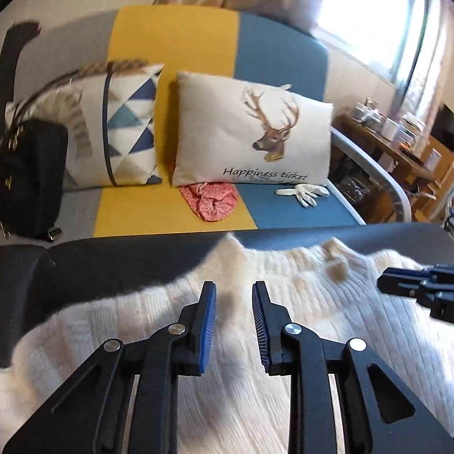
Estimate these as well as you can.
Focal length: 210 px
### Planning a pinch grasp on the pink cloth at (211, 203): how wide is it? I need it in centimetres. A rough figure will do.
13 centimetres

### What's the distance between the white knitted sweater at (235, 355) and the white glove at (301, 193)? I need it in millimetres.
592 millimetres

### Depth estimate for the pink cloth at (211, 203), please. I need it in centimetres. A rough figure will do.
53 centimetres

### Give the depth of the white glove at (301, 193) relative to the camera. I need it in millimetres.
635 millimetres

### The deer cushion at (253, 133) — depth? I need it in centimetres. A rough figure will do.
52 centimetres

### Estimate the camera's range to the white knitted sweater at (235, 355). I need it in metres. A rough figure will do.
0.12 metres

